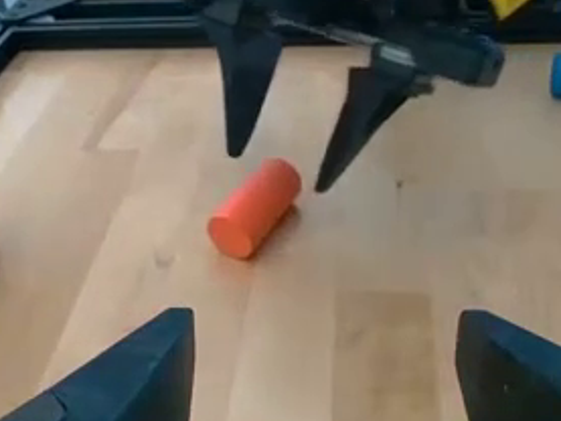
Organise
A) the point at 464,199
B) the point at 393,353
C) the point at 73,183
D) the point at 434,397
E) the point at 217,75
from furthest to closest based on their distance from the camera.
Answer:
the point at 217,75 → the point at 73,183 → the point at 464,199 → the point at 393,353 → the point at 434,397

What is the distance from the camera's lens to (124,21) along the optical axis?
59.2 cm

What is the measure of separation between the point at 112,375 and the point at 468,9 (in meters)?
0.547

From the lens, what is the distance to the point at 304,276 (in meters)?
0.355

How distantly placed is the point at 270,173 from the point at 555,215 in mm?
167

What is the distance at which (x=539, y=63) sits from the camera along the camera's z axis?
519 millimetres

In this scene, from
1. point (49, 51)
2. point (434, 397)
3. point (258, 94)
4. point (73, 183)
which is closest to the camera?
point (434, 397)

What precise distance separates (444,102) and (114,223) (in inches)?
9.89

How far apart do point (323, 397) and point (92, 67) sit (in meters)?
0.380

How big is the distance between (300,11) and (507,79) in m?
0.270

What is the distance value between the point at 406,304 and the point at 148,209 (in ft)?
0.559

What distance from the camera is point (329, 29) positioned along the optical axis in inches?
12.60

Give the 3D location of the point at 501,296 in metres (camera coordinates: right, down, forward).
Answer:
(0.113, 0.044, 0.337)

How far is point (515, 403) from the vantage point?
0.281 feet

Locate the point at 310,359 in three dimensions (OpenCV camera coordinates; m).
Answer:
(0.014, 0.071, 0.312)

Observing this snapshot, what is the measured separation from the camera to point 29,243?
38.9 cm

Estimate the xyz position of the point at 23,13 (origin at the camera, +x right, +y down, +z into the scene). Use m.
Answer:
(-0.236, -0.181, 0.601)

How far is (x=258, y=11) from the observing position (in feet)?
1.130

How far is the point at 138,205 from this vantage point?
1.348ft

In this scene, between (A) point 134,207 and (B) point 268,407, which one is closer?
(B) point 268,407

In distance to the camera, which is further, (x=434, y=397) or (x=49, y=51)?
(x=49, y=51)

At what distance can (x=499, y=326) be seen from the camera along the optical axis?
0.097 meters

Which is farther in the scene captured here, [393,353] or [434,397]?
[393,353]
